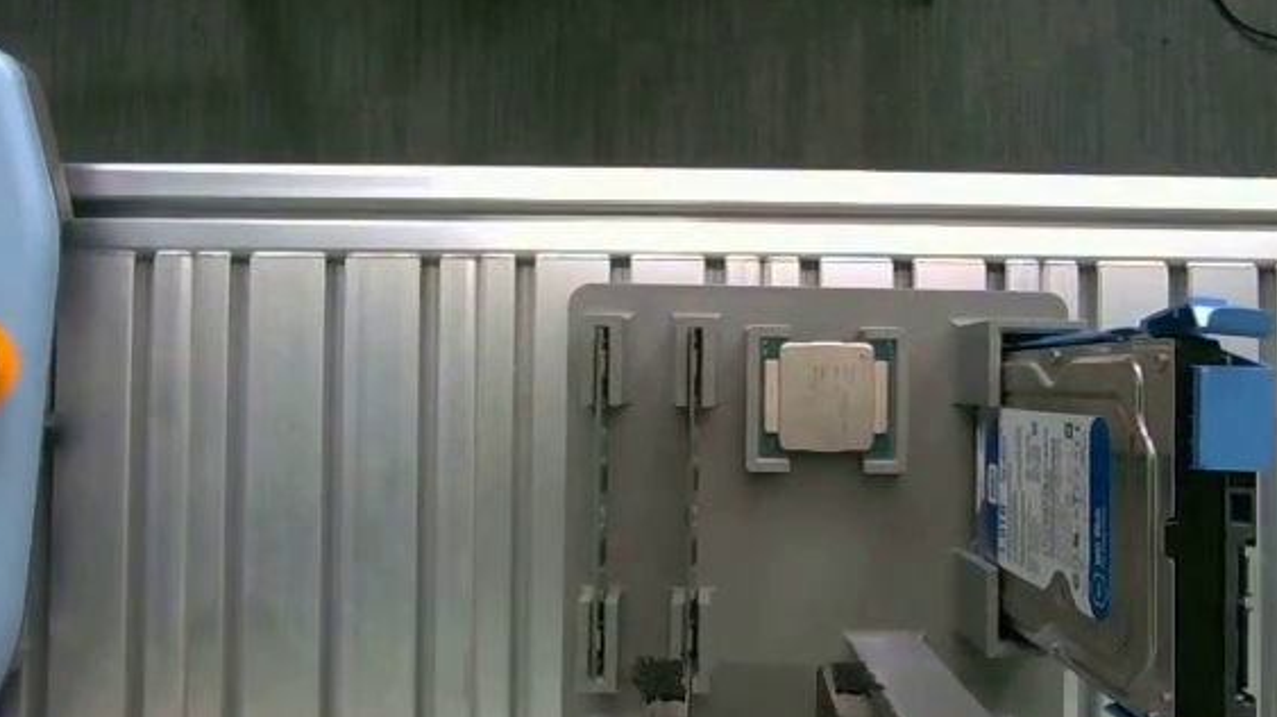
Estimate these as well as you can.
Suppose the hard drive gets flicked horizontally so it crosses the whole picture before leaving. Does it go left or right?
Left

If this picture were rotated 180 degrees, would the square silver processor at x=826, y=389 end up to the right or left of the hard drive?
Right

